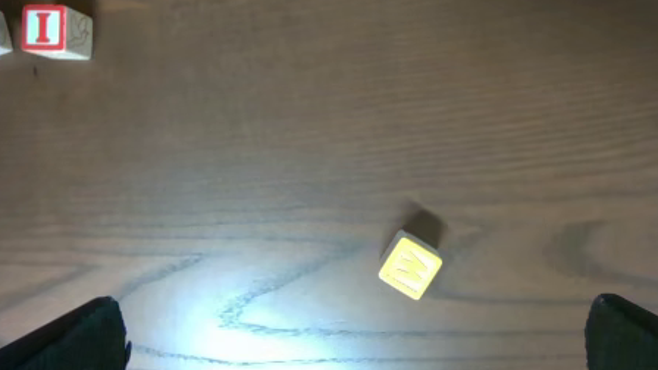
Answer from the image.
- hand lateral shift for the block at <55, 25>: Left 19 cm.
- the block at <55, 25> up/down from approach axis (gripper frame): Up 2 cm.
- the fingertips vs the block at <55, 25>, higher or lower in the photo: Lower.
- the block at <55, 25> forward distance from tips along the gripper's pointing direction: 24 cm.
